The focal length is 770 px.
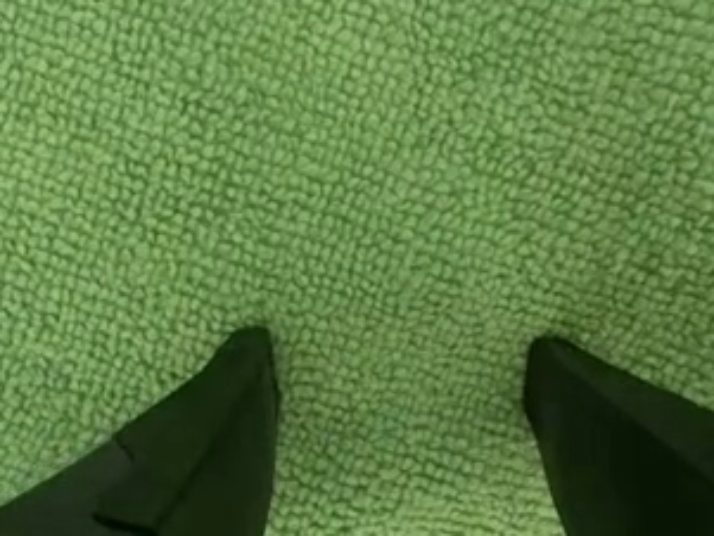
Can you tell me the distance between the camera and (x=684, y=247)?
0.106 metres

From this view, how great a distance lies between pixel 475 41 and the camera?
10.2 cm

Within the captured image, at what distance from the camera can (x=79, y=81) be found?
10.4 centimetres

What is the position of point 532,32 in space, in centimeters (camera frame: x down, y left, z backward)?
(-3.1, -2.3, -10.1)

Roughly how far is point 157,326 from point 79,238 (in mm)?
17

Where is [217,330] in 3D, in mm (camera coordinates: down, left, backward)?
(9, 20, -109)

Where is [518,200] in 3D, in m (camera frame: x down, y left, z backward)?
(-0.009, -0.022, -0.105)

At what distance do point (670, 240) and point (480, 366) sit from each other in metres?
0.031

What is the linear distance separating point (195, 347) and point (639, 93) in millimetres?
70

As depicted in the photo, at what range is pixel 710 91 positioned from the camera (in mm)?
101

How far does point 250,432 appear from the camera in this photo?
0.280 feet

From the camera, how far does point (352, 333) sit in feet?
0.355

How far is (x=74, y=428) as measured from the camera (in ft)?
0.364

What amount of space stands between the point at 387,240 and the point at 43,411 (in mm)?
56

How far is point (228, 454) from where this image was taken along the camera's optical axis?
77 mm

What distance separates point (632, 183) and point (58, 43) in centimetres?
8.0

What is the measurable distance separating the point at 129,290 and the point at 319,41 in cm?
4.3

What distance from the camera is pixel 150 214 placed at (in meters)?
0.107
